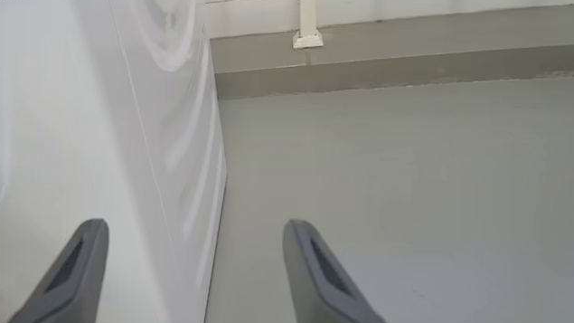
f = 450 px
If I'm looking through this camera, how far away is the surface at (191, 253)? 502 millimetres.
If I'm looking through this camera, how far away is the surface at (67, 315)? 66 millimetres.
If I'm looking through this camera, how far away is the surface at (512, 212)? 724 millimetres.
If I'm looking through this camera, how far away is the surface at (87, 114)? 273 millimetres.
If I'm looking through this camera, how far away is the surface at (84, 137)? 283 millimetres.
If I'm looking through this camera, how far away is the surface at (77, 171)? 300 millimetres.
